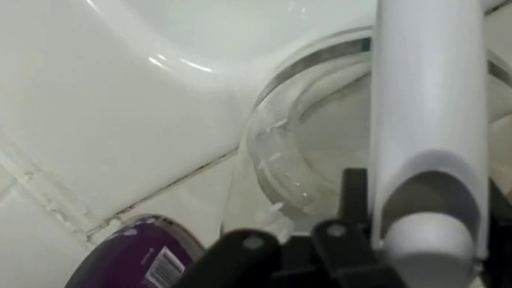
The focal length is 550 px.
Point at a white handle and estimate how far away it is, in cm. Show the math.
Pixel: (429, 65)
Edge pixels: (370, 121), (488, 121)
Size in the image = 488 - 370 = 118 px
Real size: about 3.1 cm
Depth = focal length * real size / size in the image = 550 * 3.1 / 118 = 14.4 cm
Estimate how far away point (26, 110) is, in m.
0.339
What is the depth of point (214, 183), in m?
0.351
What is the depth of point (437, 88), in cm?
14.3
